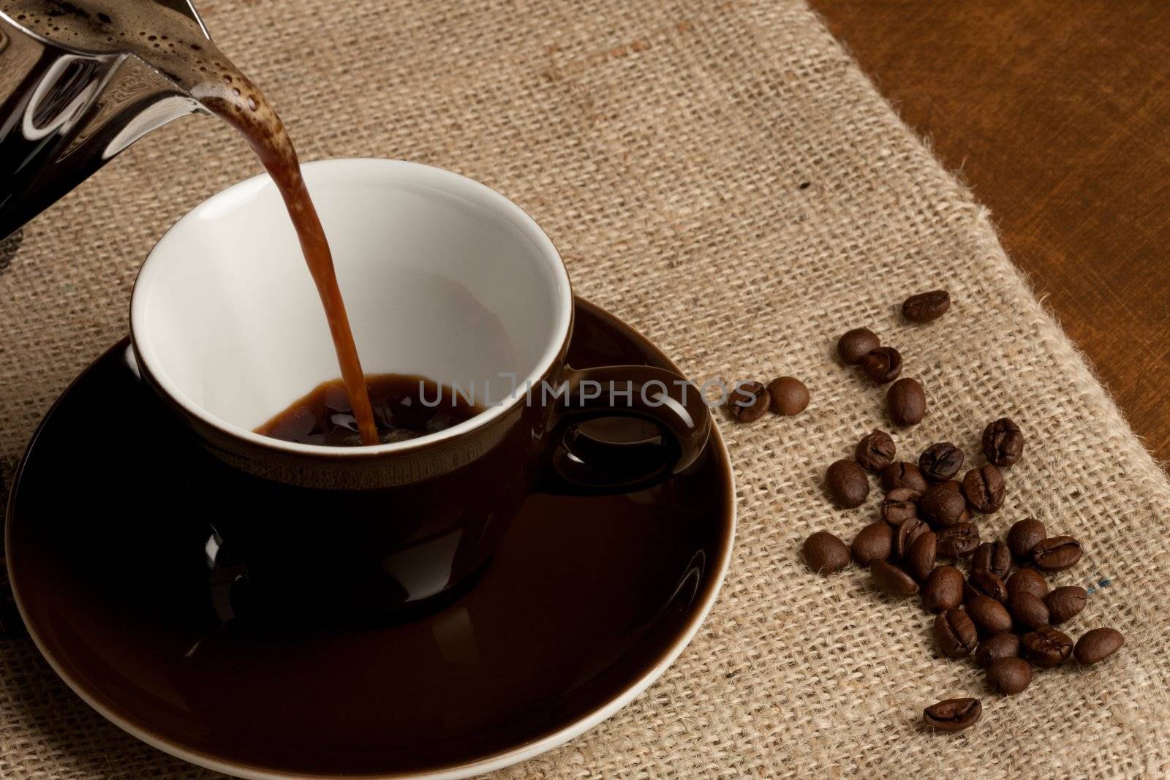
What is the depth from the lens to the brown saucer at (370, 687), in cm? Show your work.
Edge pixels: (4, 528), (700, 628)
Real size across the line of sight: about 14.4 cm
Apparent size = sqrt((700 - 4)^2 + (628 - 528)^2) = 703 px
Focal length: about 3260 px
Depth = focal length * real size / apparent size = 3260 * 14.4 / 703 = 66.8 cm
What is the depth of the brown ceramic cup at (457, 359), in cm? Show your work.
Edge pixels: (231, 603), (709, 406)
Real size across the line of sight: about 10.6 cm
Apparent size = sqrt((709 - 231)^2 + (603 - 406)^2) = 517 px
Depth = focal length * real size / apparent size = 3260 * 10.6 / 517 = 66.8 cm
